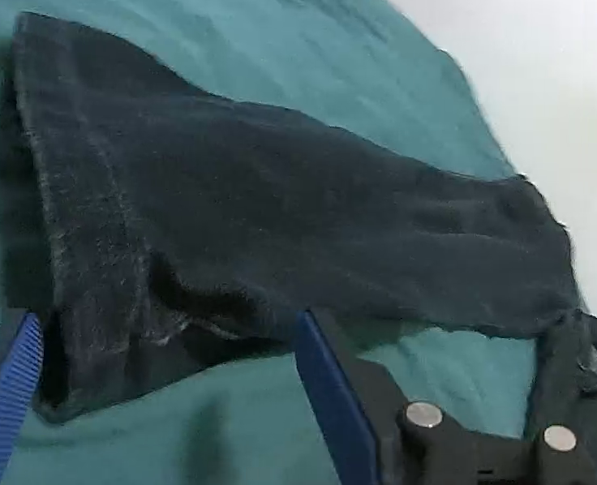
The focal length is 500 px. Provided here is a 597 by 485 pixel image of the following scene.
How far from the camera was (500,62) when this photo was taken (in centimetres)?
119.2

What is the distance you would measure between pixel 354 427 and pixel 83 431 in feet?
0.22

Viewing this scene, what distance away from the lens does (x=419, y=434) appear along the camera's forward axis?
0.07m

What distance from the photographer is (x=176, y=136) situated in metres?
0.17

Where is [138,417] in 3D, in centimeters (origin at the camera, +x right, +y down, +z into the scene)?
(-3.9, 4.7, 12.1)

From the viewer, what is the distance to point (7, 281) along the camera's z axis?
11.2 centimetres

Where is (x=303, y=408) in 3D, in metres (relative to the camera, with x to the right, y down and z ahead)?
(0.004, 0.057, 0.167)

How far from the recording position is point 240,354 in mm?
160

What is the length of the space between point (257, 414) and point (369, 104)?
30.3cm

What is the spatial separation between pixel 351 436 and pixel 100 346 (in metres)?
0.07

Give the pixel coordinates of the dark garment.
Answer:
[249,211]

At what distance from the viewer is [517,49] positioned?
1.16 m

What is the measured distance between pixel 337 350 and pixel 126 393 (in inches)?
2.29

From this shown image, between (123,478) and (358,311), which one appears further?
(358,311)

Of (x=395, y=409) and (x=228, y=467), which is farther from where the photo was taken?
(x=228, y=467)

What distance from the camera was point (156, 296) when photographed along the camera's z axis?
0.14m

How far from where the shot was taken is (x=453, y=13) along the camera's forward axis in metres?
1.23

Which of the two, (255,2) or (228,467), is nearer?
(228,467)
